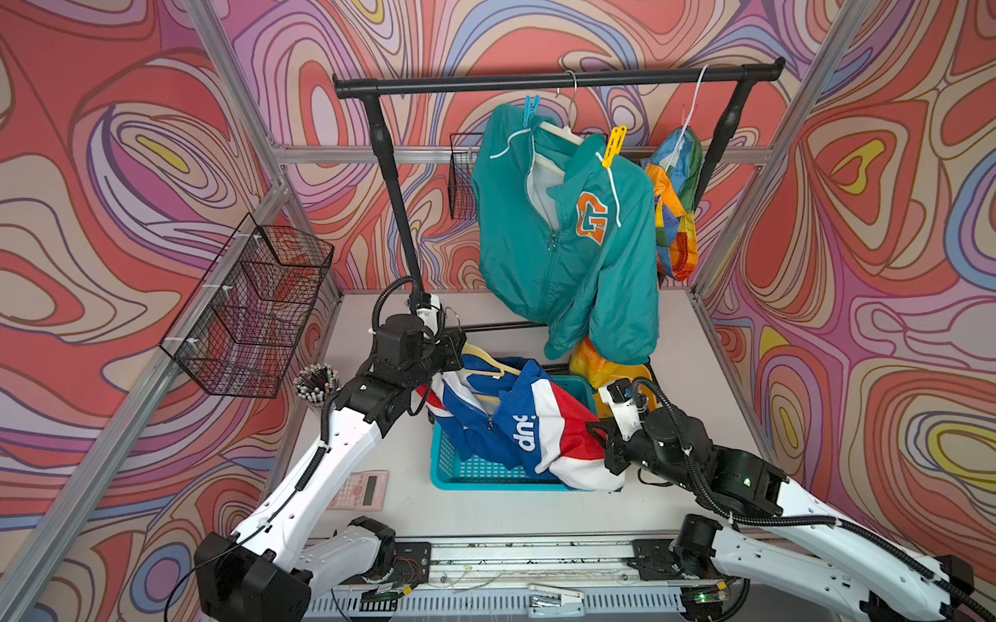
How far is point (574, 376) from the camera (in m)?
0.91
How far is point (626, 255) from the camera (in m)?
0.58
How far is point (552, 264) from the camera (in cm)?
78.9
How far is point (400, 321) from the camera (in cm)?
57.1
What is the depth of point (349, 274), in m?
1.21
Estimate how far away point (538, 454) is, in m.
0.75
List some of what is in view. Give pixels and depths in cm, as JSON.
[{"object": "teal green jacket", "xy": [572, 249], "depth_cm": 74.0}, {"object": "cup of pencils", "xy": [312, 383], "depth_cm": 81.7}]
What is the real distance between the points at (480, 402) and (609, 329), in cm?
30.4
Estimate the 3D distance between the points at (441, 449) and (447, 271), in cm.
59.4
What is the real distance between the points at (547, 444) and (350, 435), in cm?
38.2
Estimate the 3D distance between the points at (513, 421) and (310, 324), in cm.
71.9
